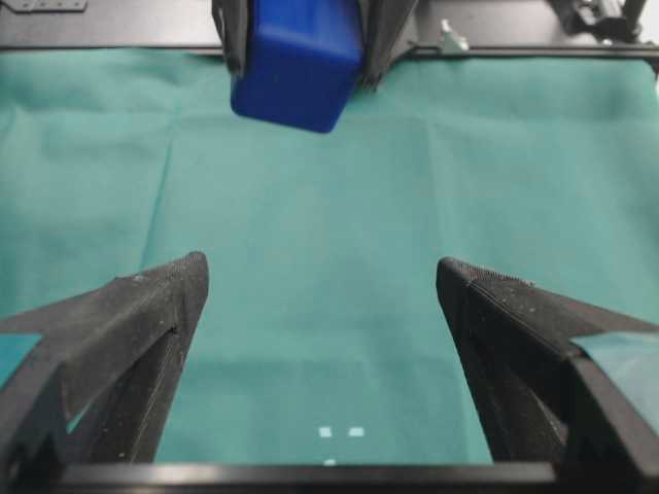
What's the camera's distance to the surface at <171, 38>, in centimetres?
69.4 centimetres.

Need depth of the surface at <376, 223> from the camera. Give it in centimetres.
53.3 centimetres.

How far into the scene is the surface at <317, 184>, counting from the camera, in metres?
0.560 metres.

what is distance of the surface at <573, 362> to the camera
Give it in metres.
0.098 metres.

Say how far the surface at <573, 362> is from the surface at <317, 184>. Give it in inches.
18.5 inches.

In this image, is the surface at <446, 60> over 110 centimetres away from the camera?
No.

